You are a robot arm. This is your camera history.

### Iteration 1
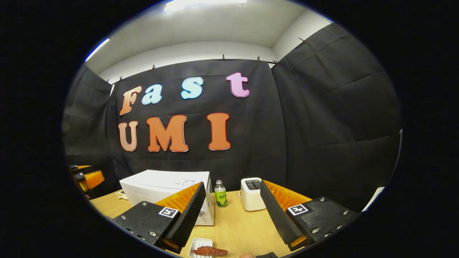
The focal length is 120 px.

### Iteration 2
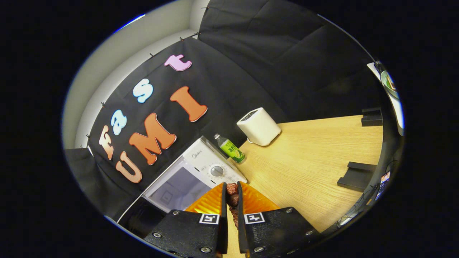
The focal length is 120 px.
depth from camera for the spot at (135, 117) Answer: It's 70.5 centimeters away.
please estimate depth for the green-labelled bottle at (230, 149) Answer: Maybe 55.6 centimeters.
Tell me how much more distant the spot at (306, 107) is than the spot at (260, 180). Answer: The spot at (306, 107) is 34.1 centimeters farther back.
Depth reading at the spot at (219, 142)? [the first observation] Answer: It's about 84.3 centimeters away.
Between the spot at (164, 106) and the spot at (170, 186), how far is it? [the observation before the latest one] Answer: My estimate is 73.6 centimeters.
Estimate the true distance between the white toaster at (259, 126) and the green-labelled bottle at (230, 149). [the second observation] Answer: I'd say 18.9 centimeters.
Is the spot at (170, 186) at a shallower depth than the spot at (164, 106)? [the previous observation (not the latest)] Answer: yep
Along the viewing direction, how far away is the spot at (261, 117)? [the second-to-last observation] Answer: Maybe 90.5 centimeters.
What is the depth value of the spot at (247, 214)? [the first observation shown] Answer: Around 43.7 centimeters.
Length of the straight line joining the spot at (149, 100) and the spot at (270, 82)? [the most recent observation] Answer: That's roughly 97.9 centimeters.
